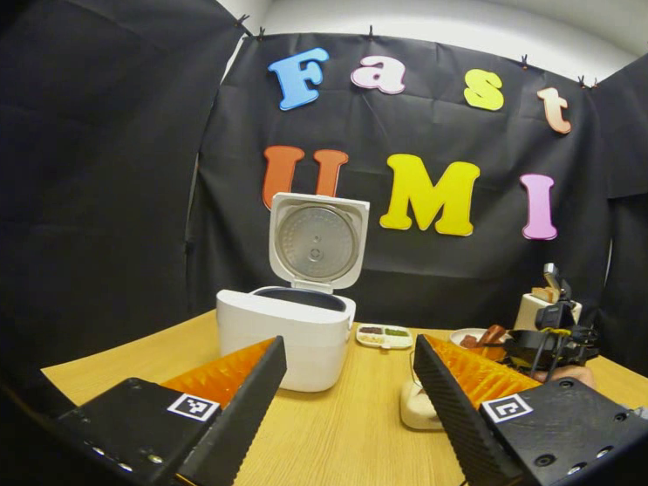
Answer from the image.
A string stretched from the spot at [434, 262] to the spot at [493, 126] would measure twenty-seven inches.
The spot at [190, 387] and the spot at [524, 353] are eleven inches apart.
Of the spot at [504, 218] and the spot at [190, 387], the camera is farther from the spot at [504, 218].
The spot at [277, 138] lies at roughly forty inches from the camera.
